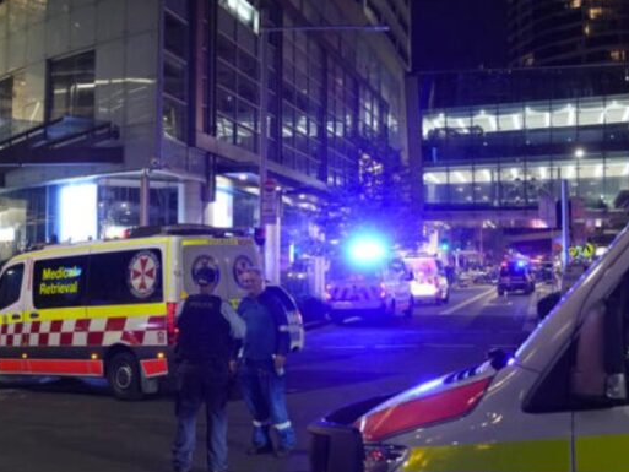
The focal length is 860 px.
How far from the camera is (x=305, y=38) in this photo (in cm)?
4160

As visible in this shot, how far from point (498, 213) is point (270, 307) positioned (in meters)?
57.1

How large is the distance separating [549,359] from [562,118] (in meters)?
66.8

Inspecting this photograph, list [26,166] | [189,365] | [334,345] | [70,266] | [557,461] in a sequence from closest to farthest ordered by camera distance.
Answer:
[557,461] → [189,365] → [70,266] → [334,345] → [26,166]

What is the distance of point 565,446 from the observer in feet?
8.86

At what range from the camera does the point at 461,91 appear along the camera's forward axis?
70.6 meters

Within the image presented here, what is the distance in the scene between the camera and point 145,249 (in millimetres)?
12220

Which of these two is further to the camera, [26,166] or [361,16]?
[361,16]

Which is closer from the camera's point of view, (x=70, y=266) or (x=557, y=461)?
(x=557, y=461)

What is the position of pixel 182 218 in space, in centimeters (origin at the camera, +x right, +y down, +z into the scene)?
(-437, -57, 2836)

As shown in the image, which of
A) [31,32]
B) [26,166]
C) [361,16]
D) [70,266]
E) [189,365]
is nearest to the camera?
[189,365]

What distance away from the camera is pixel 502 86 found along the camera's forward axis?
68593mm

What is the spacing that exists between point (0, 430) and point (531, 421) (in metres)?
8.37

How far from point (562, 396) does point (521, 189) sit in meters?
66.1

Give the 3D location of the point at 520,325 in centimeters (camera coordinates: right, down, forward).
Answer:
(563, 245, 2327)

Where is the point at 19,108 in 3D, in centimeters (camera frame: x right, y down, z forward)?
(-1078, -466, 3151)

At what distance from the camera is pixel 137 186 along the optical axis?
27843 mm

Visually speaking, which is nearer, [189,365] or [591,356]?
[591,356]

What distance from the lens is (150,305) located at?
1202cm

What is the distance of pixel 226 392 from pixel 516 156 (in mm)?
62630

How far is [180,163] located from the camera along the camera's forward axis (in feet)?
90.3

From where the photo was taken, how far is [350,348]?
1807cm

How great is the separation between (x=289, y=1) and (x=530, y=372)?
126 ft
